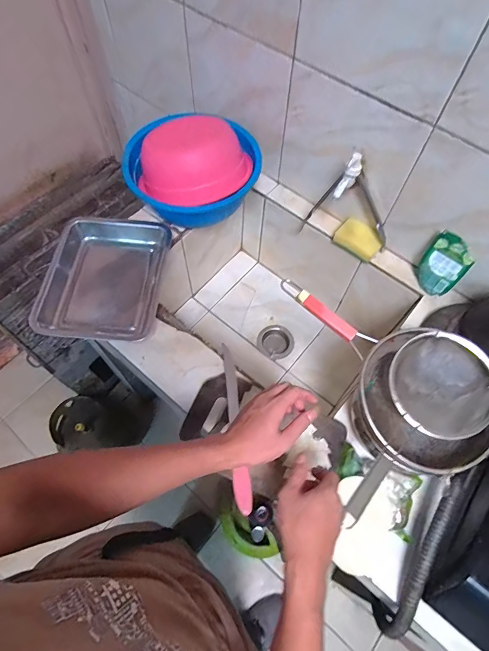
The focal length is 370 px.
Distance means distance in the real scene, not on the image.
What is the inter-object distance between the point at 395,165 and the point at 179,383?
614mm

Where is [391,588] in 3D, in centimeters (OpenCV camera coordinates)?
(23.2, 41.4, 58.0)

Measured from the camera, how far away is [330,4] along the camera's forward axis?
0.620m

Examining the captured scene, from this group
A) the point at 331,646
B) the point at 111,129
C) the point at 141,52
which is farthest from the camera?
the point at 111,129

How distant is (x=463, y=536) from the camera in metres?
0.588

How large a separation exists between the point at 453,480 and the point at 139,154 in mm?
898

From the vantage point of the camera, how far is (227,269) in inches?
46.41

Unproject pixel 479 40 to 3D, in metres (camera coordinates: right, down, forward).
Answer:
(0.333, -0.403, 0.521)

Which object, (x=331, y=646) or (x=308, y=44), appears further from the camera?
(x=331, y=646)

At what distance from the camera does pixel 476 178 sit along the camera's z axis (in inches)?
25.72

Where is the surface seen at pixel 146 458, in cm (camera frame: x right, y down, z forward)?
(-11.7, 15.8, 43.8)

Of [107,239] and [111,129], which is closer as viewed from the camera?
[107,239]

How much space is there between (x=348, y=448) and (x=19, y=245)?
1.251 m

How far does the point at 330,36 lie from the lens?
656mm

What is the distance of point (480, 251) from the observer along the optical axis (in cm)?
72.9

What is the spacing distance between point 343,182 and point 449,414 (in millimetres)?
481

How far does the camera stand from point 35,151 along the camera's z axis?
1407 mm

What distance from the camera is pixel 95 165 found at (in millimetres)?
1385

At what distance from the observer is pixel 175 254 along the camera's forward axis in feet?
2.975

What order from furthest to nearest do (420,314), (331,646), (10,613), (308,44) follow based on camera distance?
(331,646)
(420,314)
(308,44)
(10,613)

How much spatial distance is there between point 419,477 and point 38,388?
1.453 metres

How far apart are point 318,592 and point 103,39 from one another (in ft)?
4.678

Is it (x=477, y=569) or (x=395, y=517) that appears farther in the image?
(x=395, y=517)
